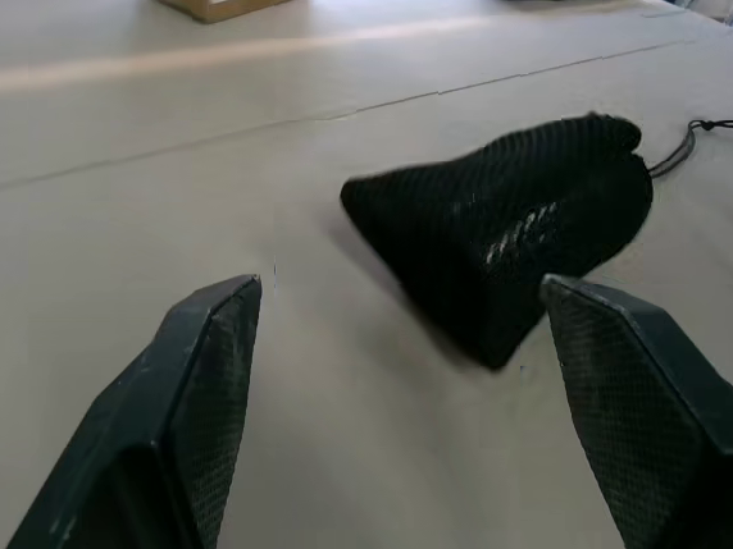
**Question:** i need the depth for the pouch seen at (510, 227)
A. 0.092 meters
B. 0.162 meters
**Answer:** B.

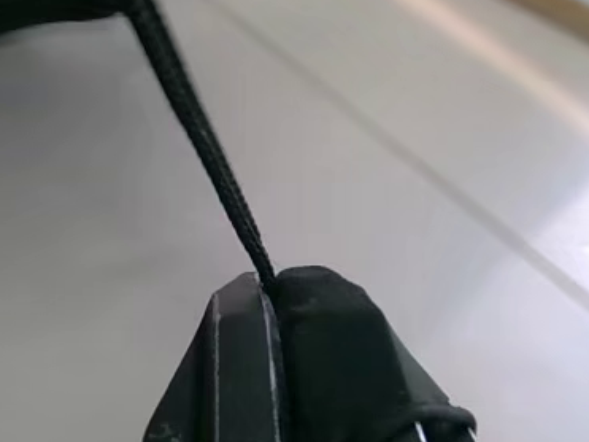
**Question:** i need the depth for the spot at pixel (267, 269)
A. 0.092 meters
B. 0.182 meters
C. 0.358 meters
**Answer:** A.

